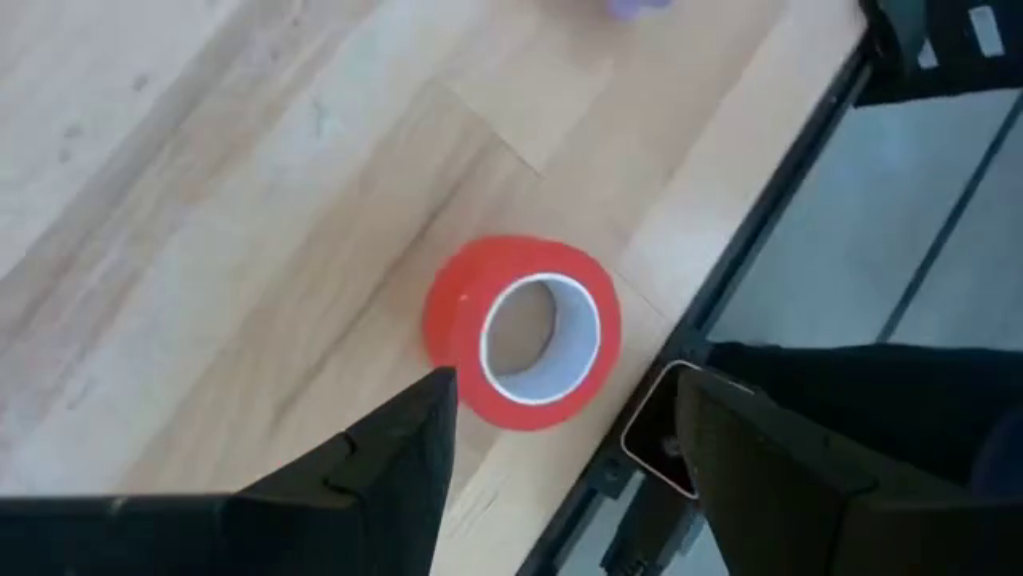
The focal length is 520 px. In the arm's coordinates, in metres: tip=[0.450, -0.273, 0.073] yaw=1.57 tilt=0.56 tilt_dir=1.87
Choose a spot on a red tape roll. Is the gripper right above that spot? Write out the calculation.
Red tape roll: at (528, 400)
Going straight down, the gripper lands at: (476, 338)
Error right in the image ≈ 0.017 m
Error up in the image ≈ -0.022 m
Image right, in the arm's axes = (cos(yaw), sin(yaw)) = (cos(1.57), sin(1.57)) = (0.001, 1.000)
Image up, in the arm's axes = (-sin(yaw), cos(yaw)) = (-1.000, 0.001)
Move = error right × image right + error up × image up = 0.017 × (0.001, 1.000) + (-0.022) × (-1.000, 0.001) = (0.022, 0.017) m
New position = tip + move = (0.450, -0.273) + (0.022, 0.017) = (0.472, -0.256) m
Distance to move = √(0.022² + 0.017²) = 0.028 m
Lined up (within 0.02 m)? 0.028 ≥ 0.02, so no
